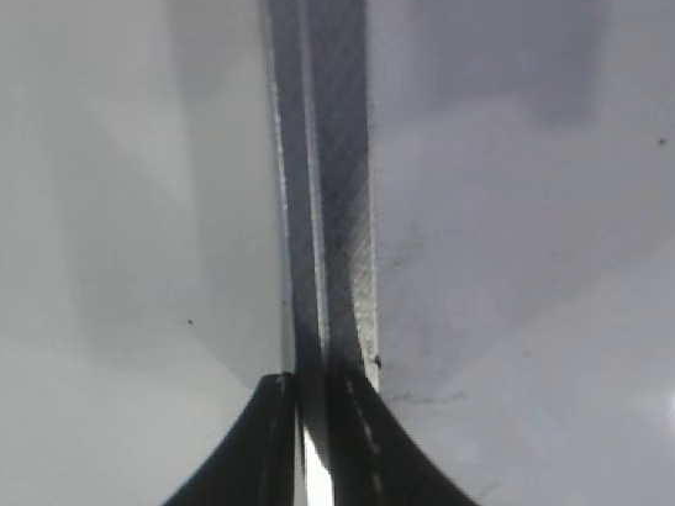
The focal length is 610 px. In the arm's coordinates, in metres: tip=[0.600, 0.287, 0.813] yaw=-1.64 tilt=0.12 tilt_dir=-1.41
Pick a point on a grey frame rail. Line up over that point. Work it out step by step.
Grey frame rail: at (336, 205)
Spot straight below the gripper: (315, 423)
Error right in the picture ≈ 0.003 m
Error up in the picture ≈ 0.045 m
Picture right, in the arm's axes = (cos(yaw), sin(yaw)) = (cos(-1.64), sin(-1.64)) = (-0.069, -0.998)
Picture up, in the arm's axes = (-sin(yaw), cos(yaw)) = (0.998, -0.069)
Move = error right × picture right + error up × picture up = 0.003 × (-0.069, -0.998) + 0.045 × (0.998, -0.069) = (0.045, -0.006) m
New position = tip + move = (0.600, 0.287) + (0.045, -0.006) = (0.645, 0.281) m
Distance to move = √(0.045² + (-0.006)²) = 0.045 m
Lined up before moving (within 0.02 m)? 0.045 ≥ 0.02, so no
